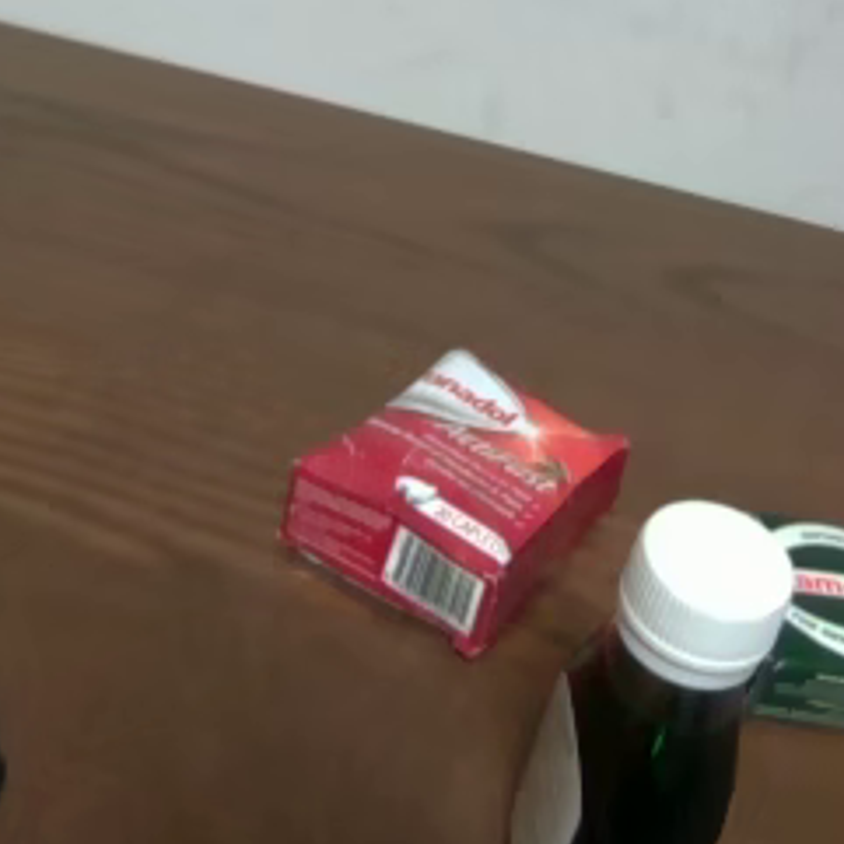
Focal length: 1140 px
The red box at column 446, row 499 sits 12.5 inches from the camera.
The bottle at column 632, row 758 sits 8.4 inches from the camera.
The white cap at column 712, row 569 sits 8.0 inches from the camera.
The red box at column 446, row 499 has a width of 2.8 inches.
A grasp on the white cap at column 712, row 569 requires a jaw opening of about 1.1 inches.
